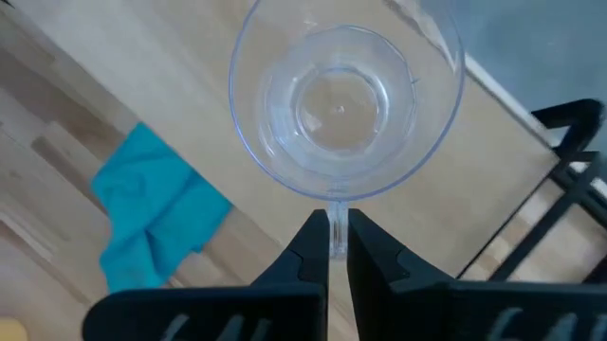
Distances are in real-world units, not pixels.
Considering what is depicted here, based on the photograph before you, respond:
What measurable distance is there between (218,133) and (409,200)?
157 millimetres

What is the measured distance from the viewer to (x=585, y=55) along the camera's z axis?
112.9 cm

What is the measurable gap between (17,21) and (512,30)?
1.395 m

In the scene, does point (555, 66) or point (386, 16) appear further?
point (555, 66)

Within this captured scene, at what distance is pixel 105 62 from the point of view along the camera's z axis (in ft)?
0.774

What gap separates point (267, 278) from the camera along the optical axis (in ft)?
0.200

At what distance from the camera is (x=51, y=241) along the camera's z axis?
376 mm

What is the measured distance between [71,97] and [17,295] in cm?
25.2

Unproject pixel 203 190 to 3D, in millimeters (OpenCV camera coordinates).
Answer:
(-127, 23, 368)

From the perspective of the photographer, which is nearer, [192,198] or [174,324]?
[174,324]

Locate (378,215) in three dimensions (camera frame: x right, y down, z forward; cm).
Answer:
(5.3, 3.3, 23.6)

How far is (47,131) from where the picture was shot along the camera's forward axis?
14.95 inches

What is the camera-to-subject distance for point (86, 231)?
0.378 meters

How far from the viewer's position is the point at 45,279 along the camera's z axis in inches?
14.76

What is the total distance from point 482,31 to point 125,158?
1.265 m

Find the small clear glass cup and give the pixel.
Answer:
(347,109)

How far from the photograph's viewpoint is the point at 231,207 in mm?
384
